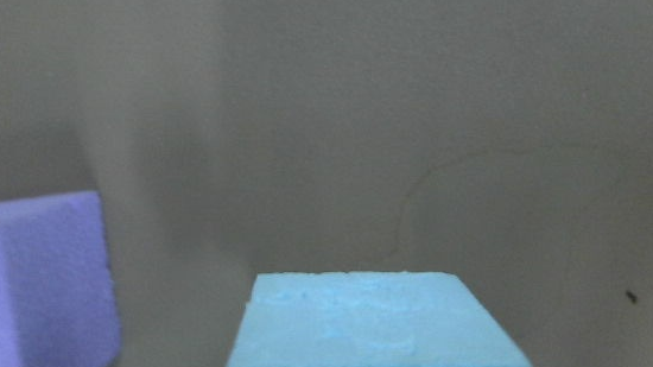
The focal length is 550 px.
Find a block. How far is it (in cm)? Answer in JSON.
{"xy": [357, 331], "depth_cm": 10.7}
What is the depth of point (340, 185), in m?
0.20
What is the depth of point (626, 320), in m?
0.19
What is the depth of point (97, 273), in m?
0.19
